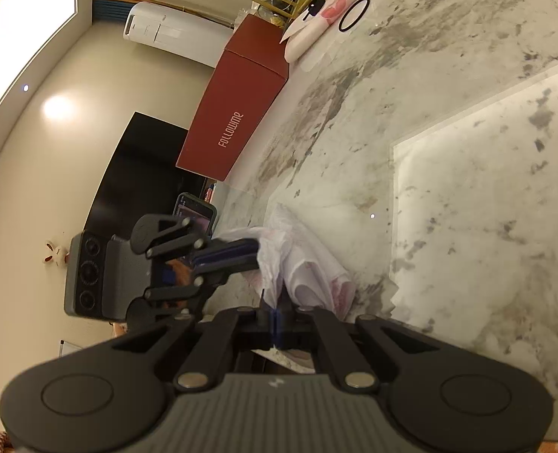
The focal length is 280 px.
As the crow flies, the white shopping bag at (304, 267) to the spot at (341, 351) is 6.7 centimeters.
From the viewpoint of this photo, the white shopping bag at (304, 267) is 13.3 centimeters away.
The depth of the spot at (146, 212) minus the depth of the spot at (314, 316) comes out to 166.9 centimeters.
The depth of the spot at (60, 157) is 158.7 centimeters.
The picture puts the spot at (341, 351) at a depth of 6.8 centimeters.
